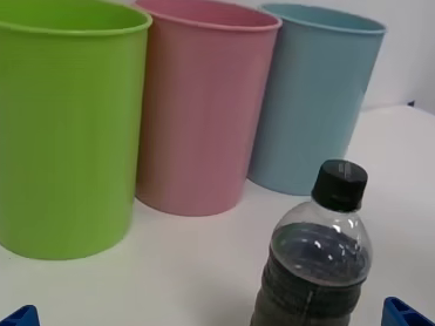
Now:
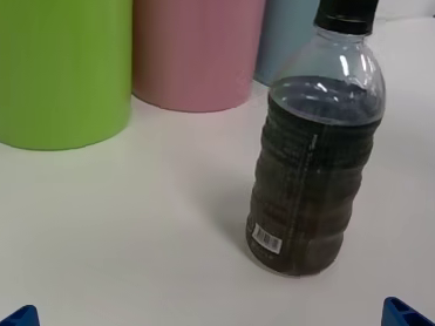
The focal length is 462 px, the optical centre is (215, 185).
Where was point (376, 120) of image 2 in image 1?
[363, 278]
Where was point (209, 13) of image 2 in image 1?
[209, 133]
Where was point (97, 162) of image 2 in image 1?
[104, 273]
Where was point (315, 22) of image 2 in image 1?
[313, 196]
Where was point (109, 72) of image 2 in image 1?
[118, 189]
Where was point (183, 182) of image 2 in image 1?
[184, 295]
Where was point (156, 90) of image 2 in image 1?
[158, 196]
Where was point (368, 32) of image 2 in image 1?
[357, 207]
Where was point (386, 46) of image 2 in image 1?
[366, 138]
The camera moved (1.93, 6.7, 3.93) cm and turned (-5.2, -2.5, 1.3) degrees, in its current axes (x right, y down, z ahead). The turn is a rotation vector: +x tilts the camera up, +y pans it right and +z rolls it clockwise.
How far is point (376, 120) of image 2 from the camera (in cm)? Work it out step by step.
Same point in image 1: (363, 278)
Lens distortion: small
Without the rotation = (363, 278) rotated by (5.2, 2.5, -1.3) degrees = (385, 233)
Disparity in y = 233 - 120 = 113 px
Pixels from centre = 233 - 185 = 48 px
Depth = (focal length * move down - pixels from centre * move ahead) / disparity = (462 * 6.7 - 48 * 3.93) / 113 = (3095.4 - 188.64) / 113 = 2906.76 / 113 = 25.7 cm
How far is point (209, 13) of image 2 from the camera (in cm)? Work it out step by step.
Same point in image 1: (209, 133)
Lens distortion: small
Without the rotation = (209, 133) rotated by (5.2, 2.5, -1.3) degrees = (228, 90)
Disparity in y = 90 - 13 = 77 px
Pixels from centre = 90 - 185 = -95 px
Depth = (focal length * move down - pixels from centre * move ahead) / disparity = (462 * 6.7 - (-95) * 3.93) / 77 = (3095.4 - (-373.35)) / 77 = 3468.75 / 77 = 45.0 cm
